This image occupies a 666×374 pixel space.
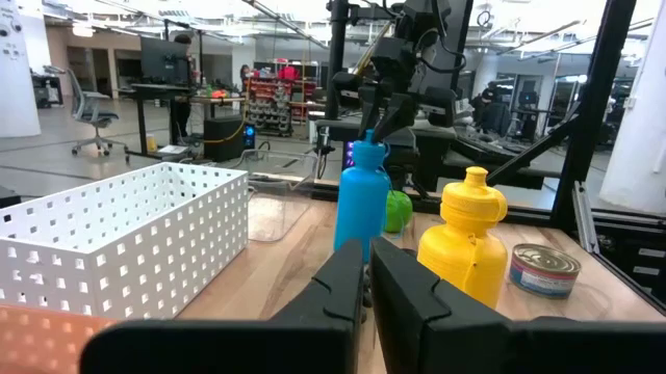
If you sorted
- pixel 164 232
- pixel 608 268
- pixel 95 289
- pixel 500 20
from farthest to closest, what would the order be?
1. pixel 500 20
2. pixel 608 268
3. pixel 164 232
4. pixel 95 289

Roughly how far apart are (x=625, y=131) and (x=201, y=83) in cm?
502.4

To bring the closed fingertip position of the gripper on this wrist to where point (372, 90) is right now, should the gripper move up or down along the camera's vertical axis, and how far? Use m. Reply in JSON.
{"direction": "up", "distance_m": 0.164}

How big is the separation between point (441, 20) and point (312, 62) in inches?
191.02

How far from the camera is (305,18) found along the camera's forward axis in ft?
15.662

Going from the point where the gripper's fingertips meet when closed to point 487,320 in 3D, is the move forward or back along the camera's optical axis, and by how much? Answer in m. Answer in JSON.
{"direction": "back", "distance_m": 0.053}

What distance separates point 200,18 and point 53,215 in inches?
211.33

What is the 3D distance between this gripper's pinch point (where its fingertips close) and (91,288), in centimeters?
24.7

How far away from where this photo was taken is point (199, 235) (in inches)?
15.34

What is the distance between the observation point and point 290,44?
4.936 meters

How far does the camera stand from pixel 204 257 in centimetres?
40.9

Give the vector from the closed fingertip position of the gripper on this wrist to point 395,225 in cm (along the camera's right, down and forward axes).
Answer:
(10.0, 4.7, 51.0)

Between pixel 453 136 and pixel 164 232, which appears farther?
pixel 453 136

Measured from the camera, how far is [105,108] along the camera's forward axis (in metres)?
5.174

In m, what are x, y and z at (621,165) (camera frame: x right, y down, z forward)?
(2.881, -0.245, 3.360)

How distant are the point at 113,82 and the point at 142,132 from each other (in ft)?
4.699

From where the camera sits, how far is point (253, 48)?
4.947 meters

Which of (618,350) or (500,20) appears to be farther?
(500,20)

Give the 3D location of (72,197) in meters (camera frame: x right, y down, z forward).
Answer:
(-0.296, 0.009, 0.375)

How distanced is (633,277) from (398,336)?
0.879m

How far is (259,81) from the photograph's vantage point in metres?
5.004

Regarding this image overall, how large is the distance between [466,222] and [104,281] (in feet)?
0.942

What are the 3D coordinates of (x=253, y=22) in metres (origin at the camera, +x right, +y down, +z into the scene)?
(-1.188, -2.419, 4.828)

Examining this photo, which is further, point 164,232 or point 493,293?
point 164,232

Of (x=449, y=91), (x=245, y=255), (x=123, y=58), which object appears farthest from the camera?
(x=123, y=58)

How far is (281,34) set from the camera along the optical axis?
4.875m

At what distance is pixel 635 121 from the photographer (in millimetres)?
3235
